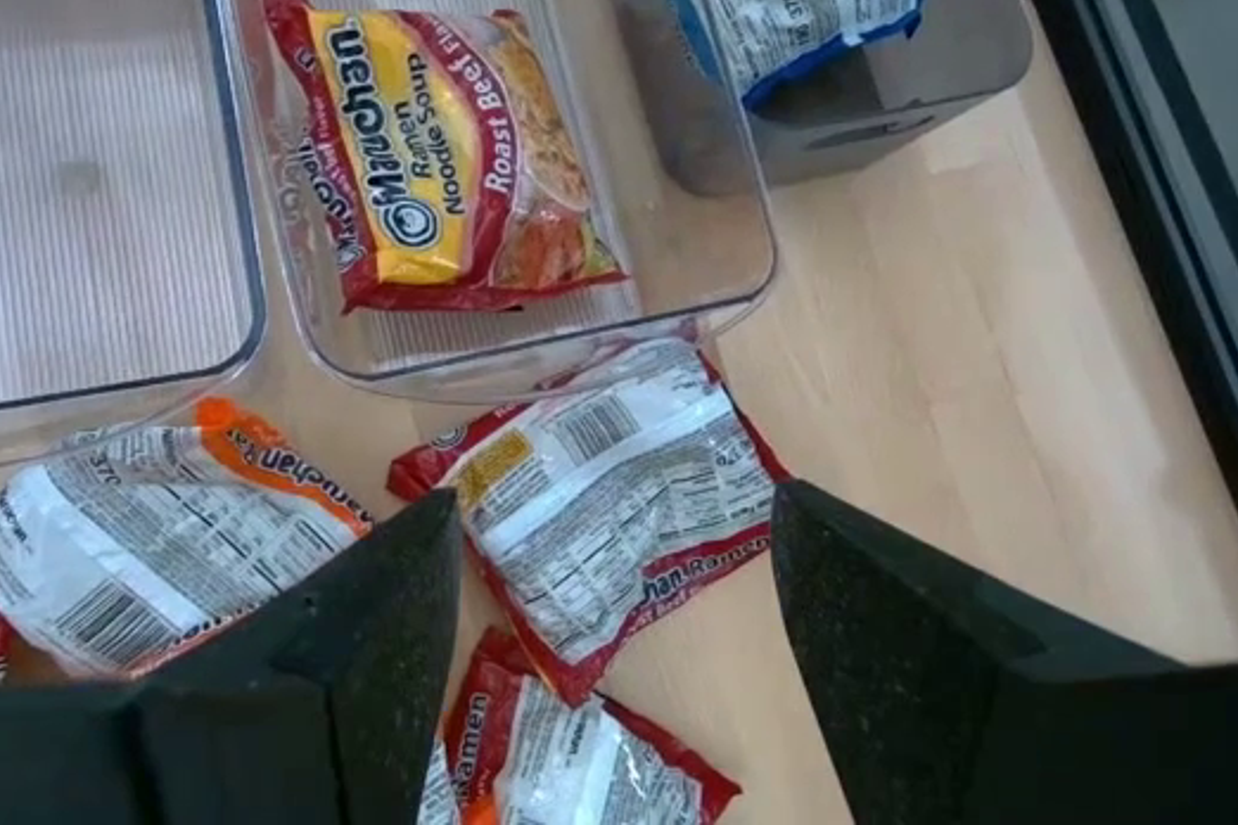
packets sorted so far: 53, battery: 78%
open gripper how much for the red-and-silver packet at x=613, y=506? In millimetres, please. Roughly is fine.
118 millimetres

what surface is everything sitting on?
It's all on a light wood-look tabletop.

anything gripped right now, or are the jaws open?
The jaws are open on either side of a packet lying face down, and it doesn't look firmly gripped.

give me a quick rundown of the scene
A wrist camera looks down at a light wood-look surface with several ramen packets, some loose and some in plastic bins. A Maruchan roast beef packet lies face up in a clear bin, and a blue-edged packet is in a grey tinted bin. Two dark gripper fingers reach in from the bottom around a red-edged packet.

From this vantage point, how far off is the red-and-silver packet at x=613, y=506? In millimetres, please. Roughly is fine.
302 millimetres

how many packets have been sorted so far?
53 packets have been sorted so far.

